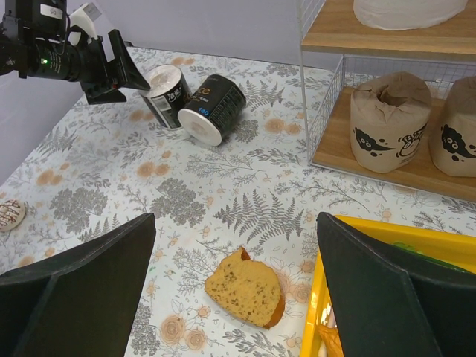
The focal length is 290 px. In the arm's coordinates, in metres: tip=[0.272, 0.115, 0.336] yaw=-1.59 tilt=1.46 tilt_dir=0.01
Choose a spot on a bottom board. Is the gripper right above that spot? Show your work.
Bottom board: at (420, 175)
Spot straight below the gripper: (296, 316)
Error right in the image ~ 0.215 m
Error up in the image ~ 0.192 m
Image right, in the arm's axes = (cos(yaw), sin(yaw)) = (cos(-1.59), sin(-1.59)) = (-0.019, -1.000)
Image up, in the arm's axes = (-sin(yaw), cos(yaw)) = (1.000, -0.019)
Move = error right * image right + error up * image up = 0.215 * (-0.019, -1.000) + 0.192 * (1.000, -0.019) = (0.188, -0.219) m
Goal = tip + move = (0.272, 0.115) + (0.188, -0.219) = (0.460, -0.104) m
Distance to move = sqrt(0.188**2 + (-0.219)**2) = 0.289 m
Lined up (within 0.02 m)? 0.289 >= 0.02, so no
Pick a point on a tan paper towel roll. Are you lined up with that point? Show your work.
Tan paper towel roll: at (390, 105)
Spot straight below the gripper: (296, 316)
Error right in the image ~ 0.165 m
Error up in the image ~ 0.234 m
Image right, in the arm's axes = (cos(yaw), sin(yaw)) = (cos(-1.59), sin(-1.59)) = (-0.019, -1.000)
Image up, in the arm's axes = (-sin(yaw), cos(yaw)) = (1.000, -0.019)
Move = error right * image right + error up * image up = 0.165 * (-0.019, -1.000) + 0.234 * (1.000, -0.019) = (0.231, -0.169) m
Goal = tip + move = (0.272, 0.115) + (0.231, -0.169) = (0.503, -0.054) m
Distance to move = sqrt(0.231**2 + (-0.169)**2) = 0.286 m
Lined up (within 0.02 m)? 0.286 >= 0.02, so no
